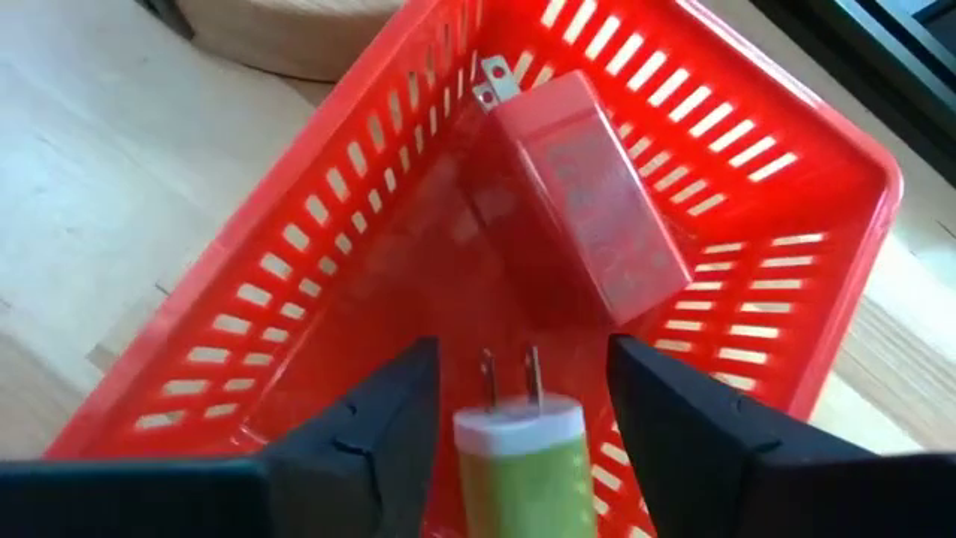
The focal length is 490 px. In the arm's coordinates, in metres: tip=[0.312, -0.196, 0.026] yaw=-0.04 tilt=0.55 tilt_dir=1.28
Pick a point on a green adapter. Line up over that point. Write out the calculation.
Green adapter: pixel (517, 458)
Going straight down, the gripper lands at: (505, 352)
Gap right in the image: about -0.003 m
Gap up in the image: about -0.024 m
Image right, in the arm's axes = (cos(yaw), sin(yaw)) = (cos(-0.04), sin(-0.04)) = (0.999, -0.040)
Image up, in the arm's axes = (-sin(yaw), cos(yaw)) = (0.040, 0.999)
Move = gap right * image right + gap up * image up = -0.003 * (0.999, -0.040) + (-0.024) * (0.040, 0.999) = (-0.004, -0.024) m
Goal = tip + move = (0.312, -0.196) + (-0.004, -0.024) = (0.308, -0.220) m
Length of the move = sqrt((-0.004)^2 + (-0.024)^2) = 0.024 m
Lined up before moving (within 0.02 m)? 0.024 >= 0.02, so no
